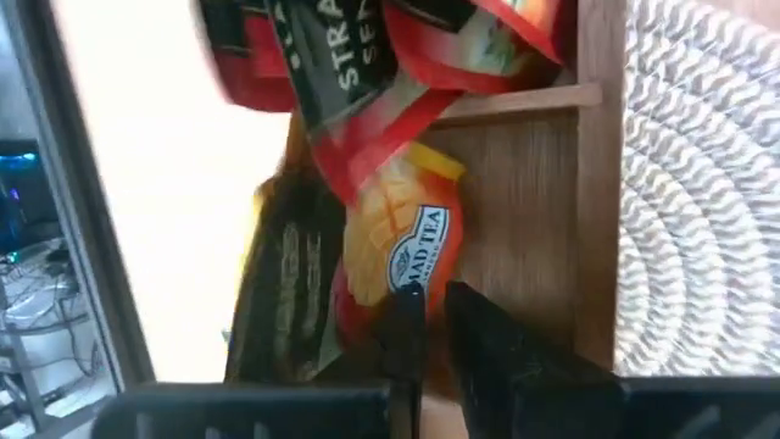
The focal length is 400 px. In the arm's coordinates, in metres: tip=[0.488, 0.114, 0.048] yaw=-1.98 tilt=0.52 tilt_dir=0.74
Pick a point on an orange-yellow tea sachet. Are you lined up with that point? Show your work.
Orange-yellow tea sachet: at (402, 244)
Where the gripper would land: (478, 257)
Gap right in the picture ≈ -0.003 m
Gap up in the picture ≈ 0.015 m
Picture right, in the arm's axes = (cos(yaw), sin(yaw)) = (cos(-1.98), sin(-1.98)) = (-0.398, -0.917)
Picture up, in the arm's axes = (-sin(yaw), cos(yaw)) = (0.917, -0.398)
Move = gap right × picture right + gap up × picture up = -0.003 × (-0.398, -0.917) + 0.015 × (0.917, -0.398) = (0.015, -0.003) m
Goal = tip + move = (0.488, 0.114) + (0.015, -0.003) = (0.503, 0.111) m
Distance to move = √(0.015² + (-0.003)²) = 0.015 m
Lined up (within 0.02 m)? 0.015 < 0.02, so yes
